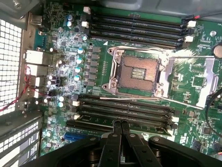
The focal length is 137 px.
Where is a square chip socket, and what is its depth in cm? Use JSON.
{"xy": [137, 73], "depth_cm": 20.8}
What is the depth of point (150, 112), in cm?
21.0
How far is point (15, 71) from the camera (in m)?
0.18
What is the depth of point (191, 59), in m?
0.20
